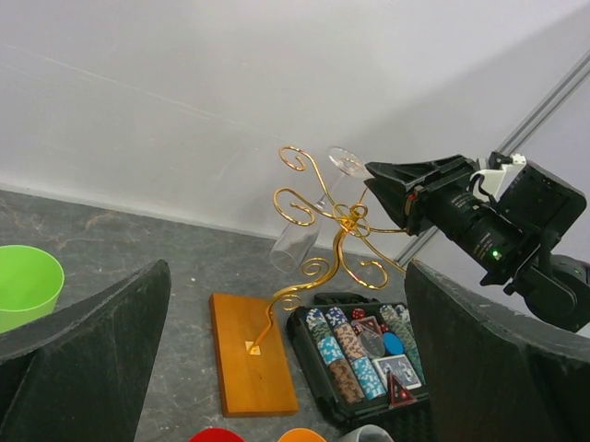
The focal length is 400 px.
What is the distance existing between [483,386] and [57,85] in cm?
70.6

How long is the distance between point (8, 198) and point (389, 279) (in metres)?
0.86

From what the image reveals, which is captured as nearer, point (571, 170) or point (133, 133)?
point (133, 133)

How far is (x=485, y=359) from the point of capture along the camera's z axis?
8.8 centimetres

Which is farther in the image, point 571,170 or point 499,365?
point 571,170

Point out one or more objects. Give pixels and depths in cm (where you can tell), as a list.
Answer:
- rack (347, 221): 48.4 cm
- glass (298, 241)

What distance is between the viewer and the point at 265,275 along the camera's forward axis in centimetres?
83.3

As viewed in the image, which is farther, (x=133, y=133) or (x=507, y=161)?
(x=133, y=133)

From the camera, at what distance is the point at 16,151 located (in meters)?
0.66

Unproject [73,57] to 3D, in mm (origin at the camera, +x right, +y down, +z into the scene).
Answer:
(-331, -244, 590)

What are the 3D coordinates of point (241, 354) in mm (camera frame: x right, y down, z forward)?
(-86, 214, 637)

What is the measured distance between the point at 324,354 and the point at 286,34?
0.54 metres

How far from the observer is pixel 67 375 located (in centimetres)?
8.0

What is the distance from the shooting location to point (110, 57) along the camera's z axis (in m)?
0.60

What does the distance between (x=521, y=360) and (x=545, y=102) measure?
1043mm

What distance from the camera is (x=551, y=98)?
2.978ft

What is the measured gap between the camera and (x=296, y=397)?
25.71 inches

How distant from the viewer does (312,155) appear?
0.85 metres
